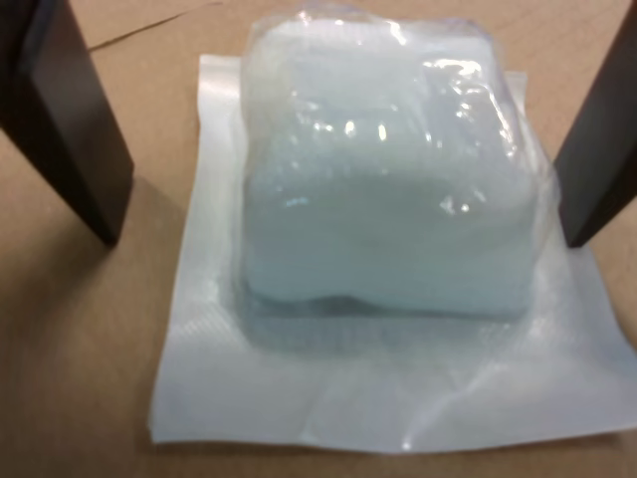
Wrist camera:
Question: In the actual world, the surface at column 229, row 189 is how far from the surface at column 134, row 401?
A) 4.2 cm B) 2.9 cm
Answer: A

Question: Give the depth of the surface at column 122, row 278 relative to the camera.
A) 10.7 cm B) 35.0 cm C) 5.9 cm D) 19.3 cm
Answer: A

Question: Compared with the surface at column 229, row 189, is the surface at column 94, row 441 closer to the camera?
A) No B) Yes
Answer: B

